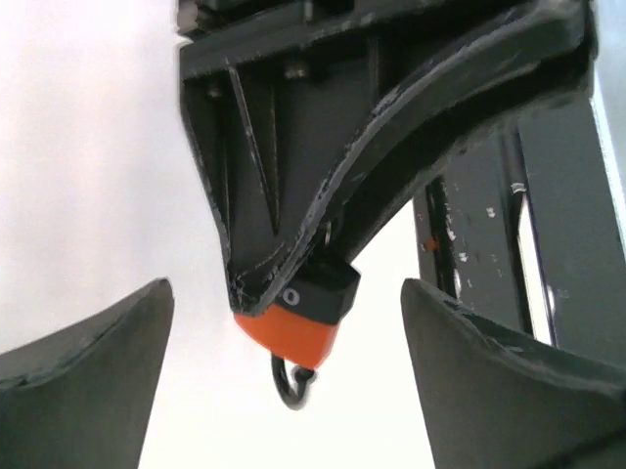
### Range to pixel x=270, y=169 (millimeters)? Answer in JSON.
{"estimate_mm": 122}

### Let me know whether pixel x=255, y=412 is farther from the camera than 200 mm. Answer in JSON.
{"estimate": true}

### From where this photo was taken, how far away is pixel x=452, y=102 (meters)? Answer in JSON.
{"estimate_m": 0.098}

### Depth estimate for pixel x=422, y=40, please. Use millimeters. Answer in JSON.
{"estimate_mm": 93}

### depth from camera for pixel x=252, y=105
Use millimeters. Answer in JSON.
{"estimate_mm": 117}

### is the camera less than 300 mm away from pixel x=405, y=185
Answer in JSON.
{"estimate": true}

